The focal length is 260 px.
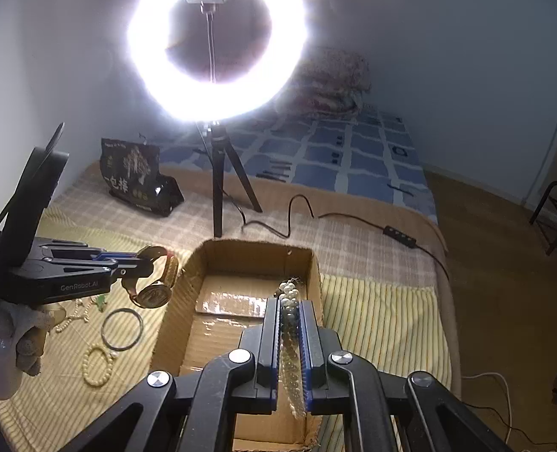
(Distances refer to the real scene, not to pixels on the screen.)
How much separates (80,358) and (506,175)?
2.228m

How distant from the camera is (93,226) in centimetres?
47.6

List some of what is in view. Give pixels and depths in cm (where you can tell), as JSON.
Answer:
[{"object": "watch", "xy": [154, 292], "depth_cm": 20.5}, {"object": "bead bracelet", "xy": [98, 367]}, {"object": "white pearl necklace", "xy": [292, 297]}, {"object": "metal bangle", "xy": [123, 328]}]

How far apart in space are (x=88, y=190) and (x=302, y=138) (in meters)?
0.723

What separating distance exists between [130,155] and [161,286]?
398mm

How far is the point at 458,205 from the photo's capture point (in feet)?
4.102

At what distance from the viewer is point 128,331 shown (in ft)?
1.016

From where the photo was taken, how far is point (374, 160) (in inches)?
32.06

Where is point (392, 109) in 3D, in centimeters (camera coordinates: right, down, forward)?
(69.0, -72.1, 137.6)

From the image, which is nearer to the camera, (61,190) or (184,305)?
(184,305)

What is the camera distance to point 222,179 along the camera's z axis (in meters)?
0.446

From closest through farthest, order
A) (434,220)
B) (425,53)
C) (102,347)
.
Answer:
(102,347)
(434,220)
(425,53)

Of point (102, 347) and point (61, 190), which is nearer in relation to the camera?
point (102, 347)

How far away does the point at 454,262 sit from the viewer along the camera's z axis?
91.4 cm

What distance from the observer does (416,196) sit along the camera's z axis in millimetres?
640

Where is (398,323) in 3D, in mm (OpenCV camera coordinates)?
(172, 140, 330)

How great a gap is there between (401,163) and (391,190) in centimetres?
23.7

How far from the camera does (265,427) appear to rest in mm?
226
